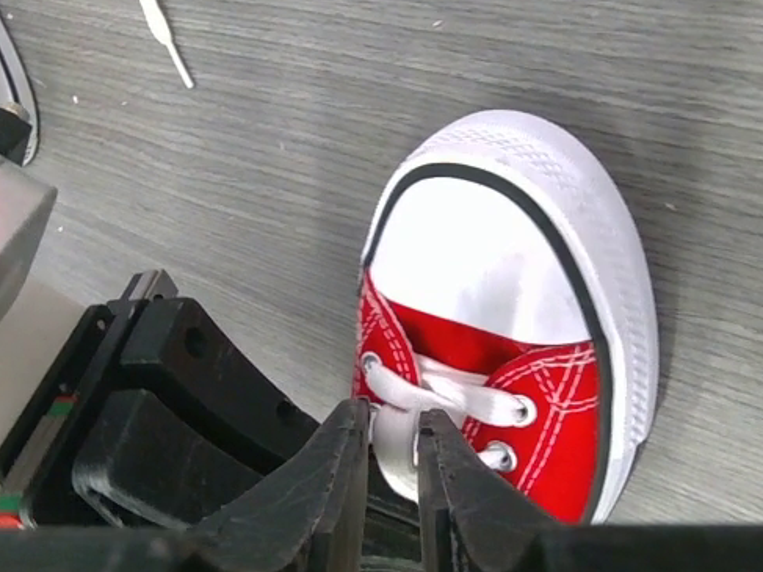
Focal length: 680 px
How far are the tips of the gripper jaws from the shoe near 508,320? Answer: About 4.4 cm from the shoe near 508,320.
